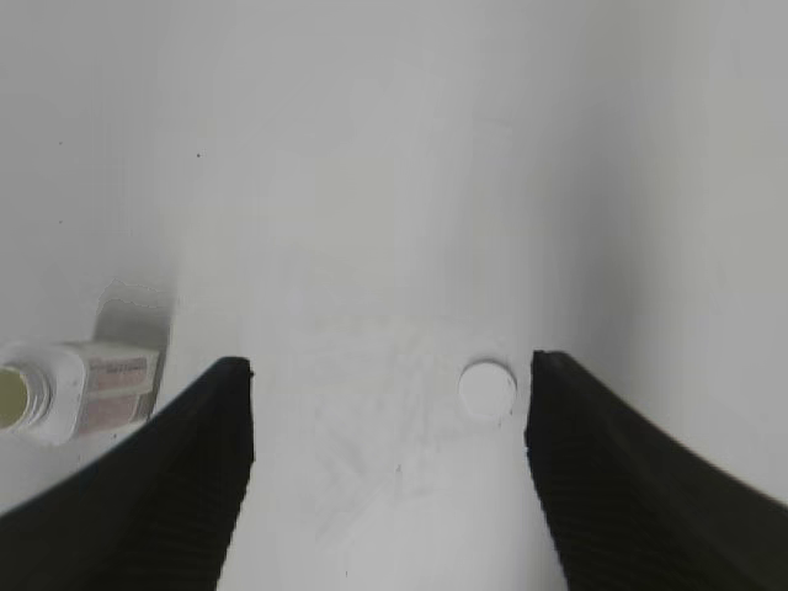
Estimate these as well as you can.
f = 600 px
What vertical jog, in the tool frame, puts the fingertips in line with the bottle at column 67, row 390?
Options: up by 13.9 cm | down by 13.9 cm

down by 13.9 cm

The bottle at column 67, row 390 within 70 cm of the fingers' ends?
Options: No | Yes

Yes

